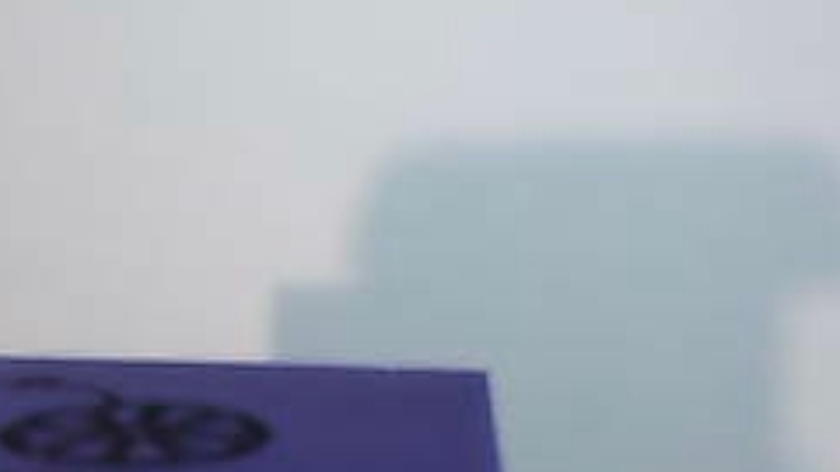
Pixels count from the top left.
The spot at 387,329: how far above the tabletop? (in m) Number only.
0.000

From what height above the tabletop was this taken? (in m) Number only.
0.283

